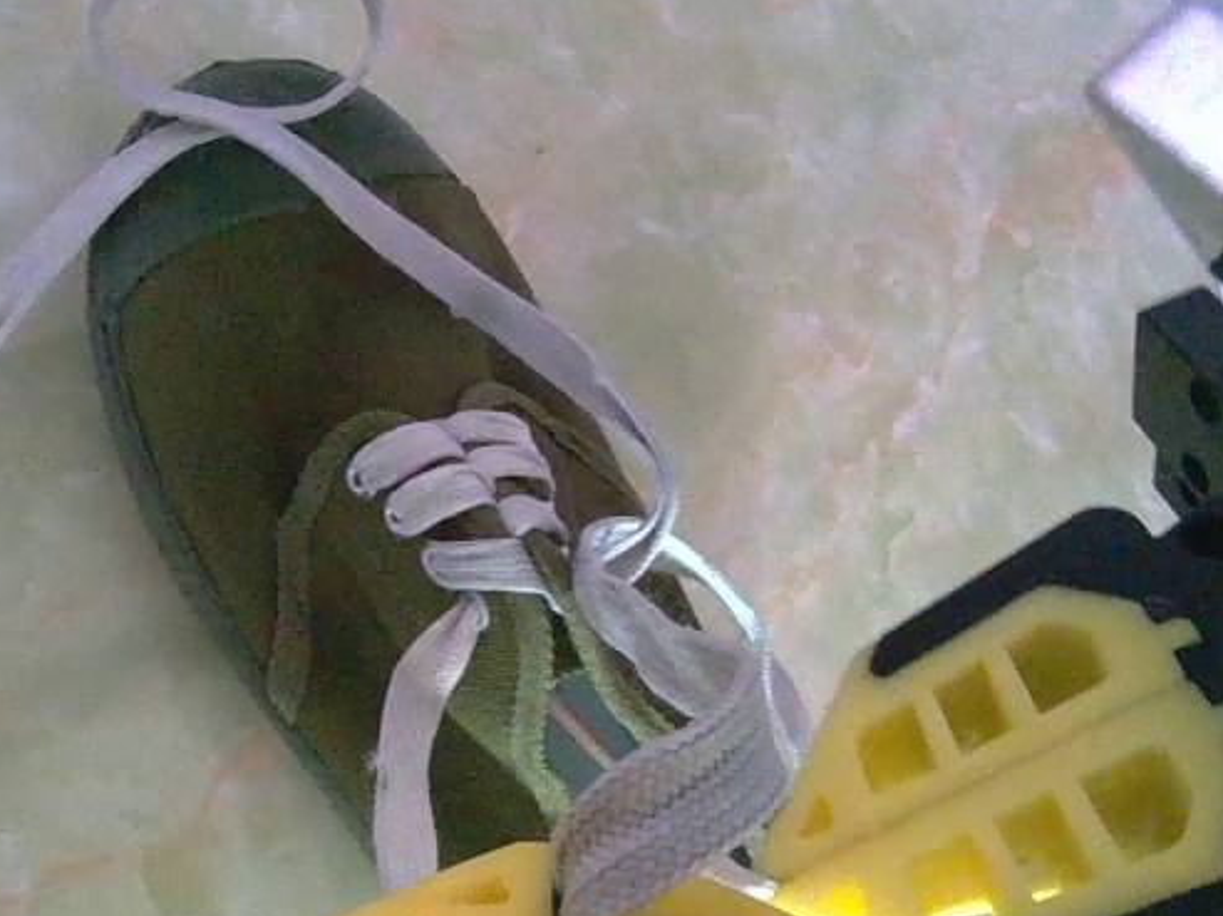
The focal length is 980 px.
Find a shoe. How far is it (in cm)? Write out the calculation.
Location: (388, 500)
Edges: (191, 601), (534, 308)
Apparent size = √((534 - 191)² + (601 - 308)²) = 451 px
Physical size ≈ 8.5 cm
Depth = focal length · physical size / apparent size = 980 · 8.5 / 451 = 18.5 cm
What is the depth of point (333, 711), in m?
0.177
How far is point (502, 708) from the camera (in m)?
0.171
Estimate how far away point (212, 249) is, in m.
0.192
